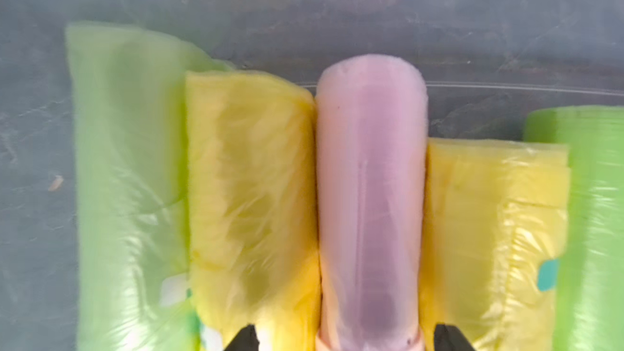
If the green roll at column 615, row 136 were pushed to the left in the image, would it end up nearer the photo's centre? -> yes
In this photo, which edge of the yellow roll at column 256, row 279 faces toward the green roll at column 615, row 136: right or left? -> right
